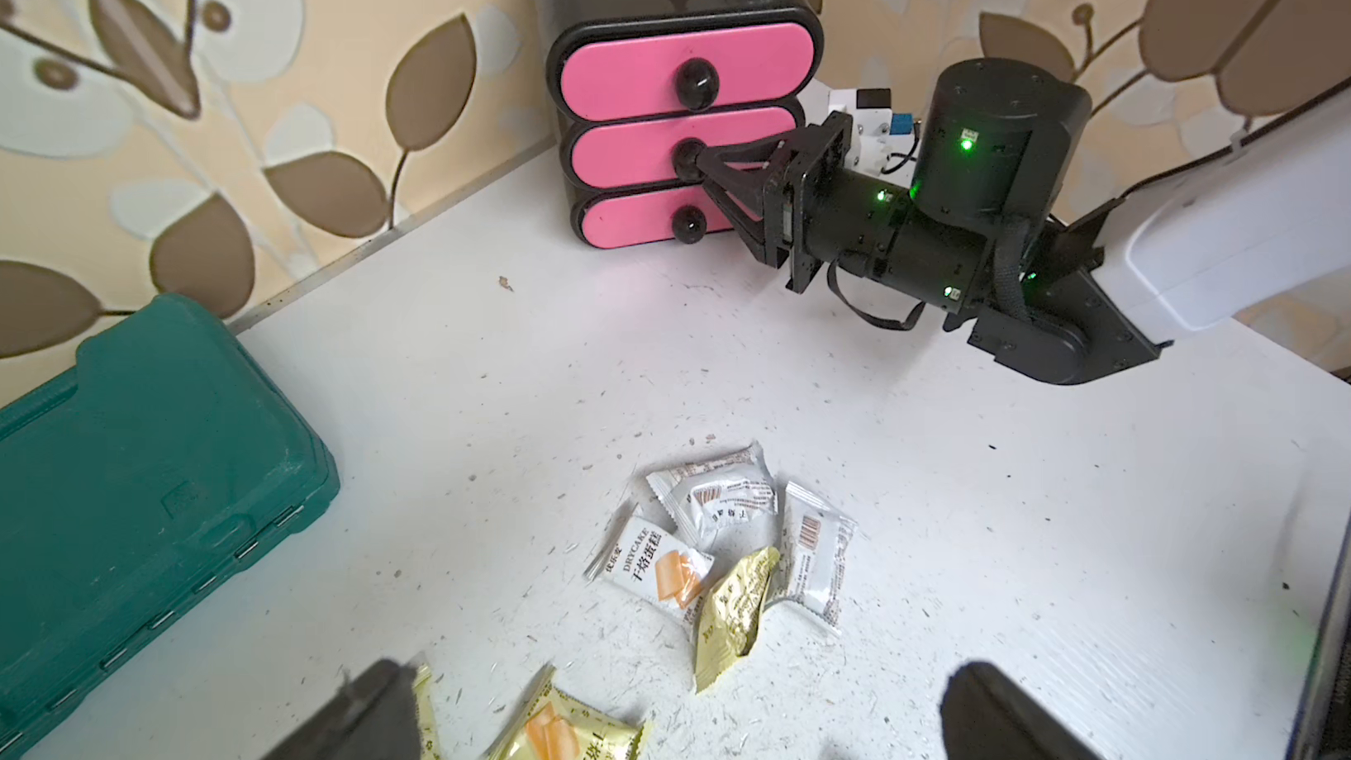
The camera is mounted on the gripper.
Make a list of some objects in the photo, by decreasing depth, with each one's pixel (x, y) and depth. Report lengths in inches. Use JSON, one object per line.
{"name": "white snack packet", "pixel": [701, 498], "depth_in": 14.2}
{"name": "white snack packet", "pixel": [815, 539], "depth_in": 14.1}
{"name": "white snack packet", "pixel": [646, 561], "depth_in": 13.6}
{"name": "gold snack packet", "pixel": [728, 622], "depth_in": 12.5}

